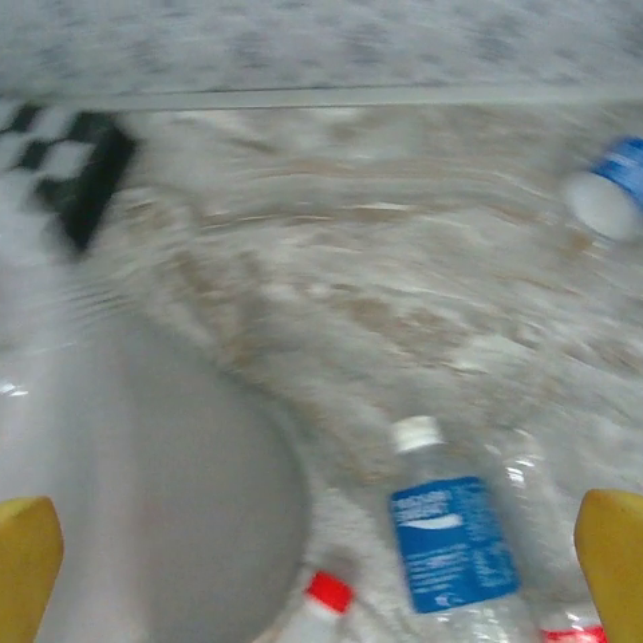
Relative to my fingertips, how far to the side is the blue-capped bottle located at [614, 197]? 21.7 cm right
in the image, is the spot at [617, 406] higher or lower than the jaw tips higher
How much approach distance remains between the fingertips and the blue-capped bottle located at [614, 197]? 30.7 cm
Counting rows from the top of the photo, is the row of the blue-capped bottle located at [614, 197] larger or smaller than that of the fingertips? smaller
